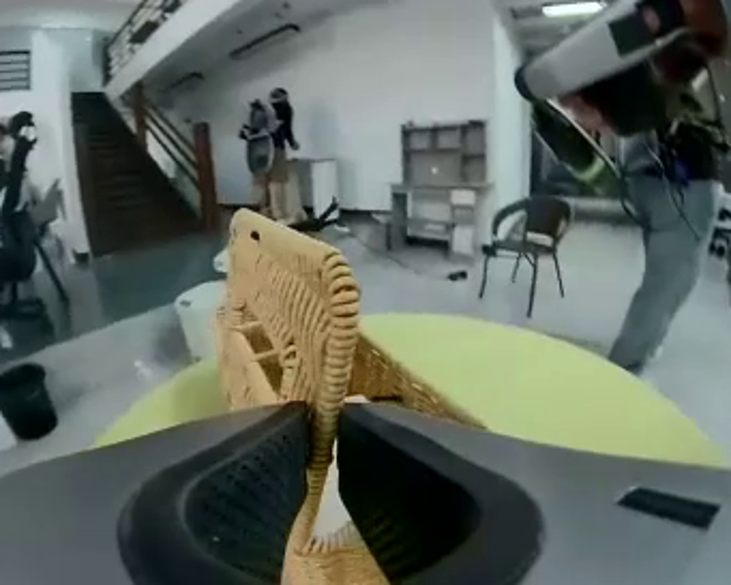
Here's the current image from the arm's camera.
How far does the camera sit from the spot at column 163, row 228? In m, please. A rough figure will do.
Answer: 3.09 m
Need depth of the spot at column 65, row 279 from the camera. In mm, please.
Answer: 1902 mm
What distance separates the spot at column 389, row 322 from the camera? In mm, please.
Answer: 510 mm
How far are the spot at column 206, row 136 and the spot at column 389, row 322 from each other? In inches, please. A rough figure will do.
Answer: 142 in
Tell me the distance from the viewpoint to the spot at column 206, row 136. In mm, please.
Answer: 3063 mm
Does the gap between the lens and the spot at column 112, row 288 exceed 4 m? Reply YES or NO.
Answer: NO
